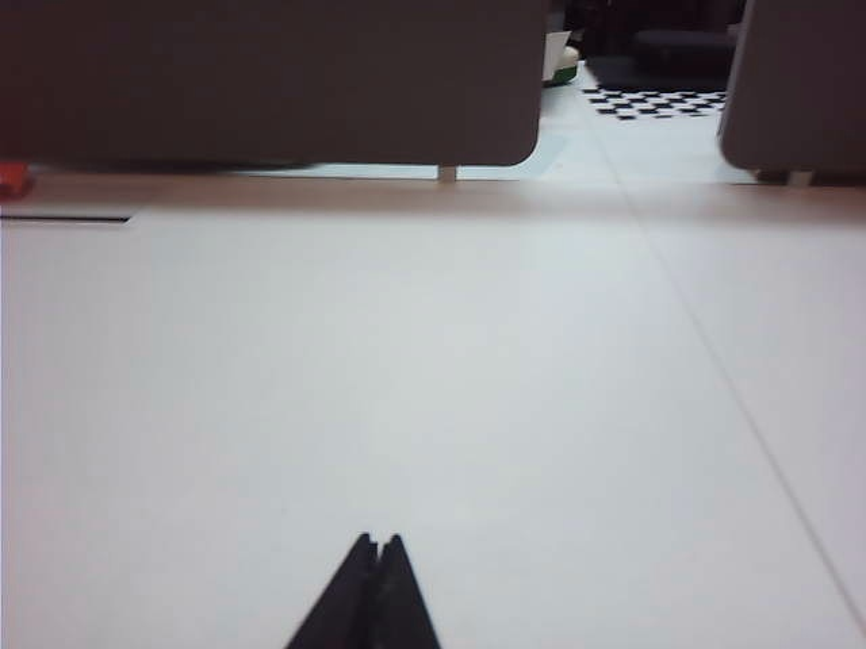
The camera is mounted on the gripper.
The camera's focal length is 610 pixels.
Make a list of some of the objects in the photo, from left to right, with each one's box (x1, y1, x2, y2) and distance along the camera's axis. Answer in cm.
dark gray divider panel: [0, 0, 548, 165], 66.3 cm
red object: [0, 162, 31, 197], 69.9 cm
black and white checkerboard: [582, 88, 725, 120], 104.6 cm
dark gray divider panel: [720, 0, 866, 172], 67.3 cm

